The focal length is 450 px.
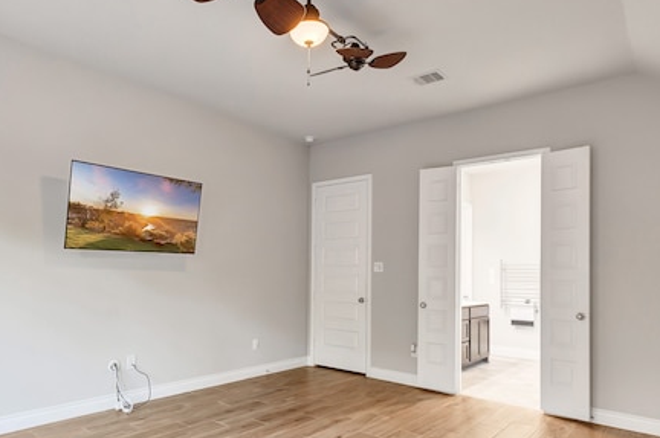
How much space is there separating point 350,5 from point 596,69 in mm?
2345

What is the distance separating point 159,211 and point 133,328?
1136 millimetres

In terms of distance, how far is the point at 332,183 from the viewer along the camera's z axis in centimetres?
603

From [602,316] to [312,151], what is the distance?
3.81 meters

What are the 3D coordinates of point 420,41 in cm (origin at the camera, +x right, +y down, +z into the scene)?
(65, -131, 358)

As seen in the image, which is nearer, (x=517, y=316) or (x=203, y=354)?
(x=203, y=354)

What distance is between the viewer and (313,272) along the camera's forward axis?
606 cm

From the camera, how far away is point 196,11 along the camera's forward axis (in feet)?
9.98

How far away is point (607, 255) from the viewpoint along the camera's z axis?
420 centimetres

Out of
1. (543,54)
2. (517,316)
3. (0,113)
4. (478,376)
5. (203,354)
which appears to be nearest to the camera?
(0,113)

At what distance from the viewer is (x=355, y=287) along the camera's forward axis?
5683mm

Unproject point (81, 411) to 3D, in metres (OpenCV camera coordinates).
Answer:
(-2.14, 1.65, 3.50)

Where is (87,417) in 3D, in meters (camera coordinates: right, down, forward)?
(-2.07, 1.69, 3.47)

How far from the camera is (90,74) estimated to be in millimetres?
3831

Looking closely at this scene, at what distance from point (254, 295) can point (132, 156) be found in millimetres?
2136

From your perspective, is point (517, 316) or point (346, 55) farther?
point (517, 316)

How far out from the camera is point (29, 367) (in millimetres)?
3215

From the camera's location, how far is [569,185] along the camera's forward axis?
172 inches

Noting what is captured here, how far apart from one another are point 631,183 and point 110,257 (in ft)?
15.0

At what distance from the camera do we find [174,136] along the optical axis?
451 cm

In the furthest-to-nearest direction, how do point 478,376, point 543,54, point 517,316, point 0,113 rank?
point 517,316
point 478,376
point 543,54
point 0,113

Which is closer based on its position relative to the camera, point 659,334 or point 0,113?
point 0,113

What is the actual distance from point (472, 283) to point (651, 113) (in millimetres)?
4336
